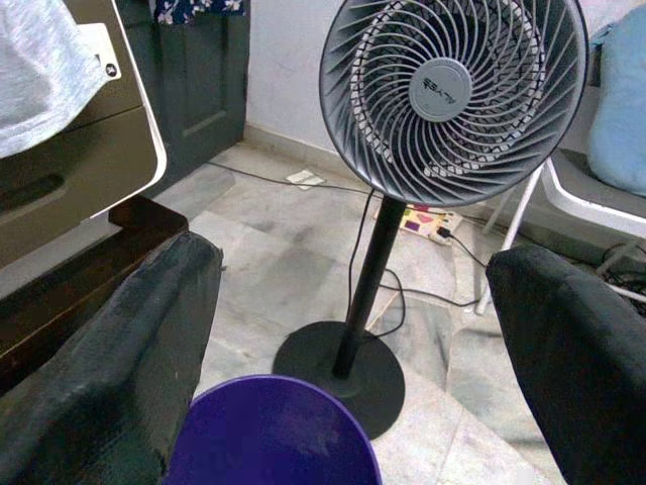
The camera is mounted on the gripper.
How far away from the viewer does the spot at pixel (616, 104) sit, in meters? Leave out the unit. 0.958
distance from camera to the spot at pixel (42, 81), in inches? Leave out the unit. 11.9
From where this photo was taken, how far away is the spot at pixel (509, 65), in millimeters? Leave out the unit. 392
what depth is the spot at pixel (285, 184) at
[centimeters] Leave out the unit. 146.7
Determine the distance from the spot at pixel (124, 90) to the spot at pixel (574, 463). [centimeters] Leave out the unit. 46.3
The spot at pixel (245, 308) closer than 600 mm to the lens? Nope.
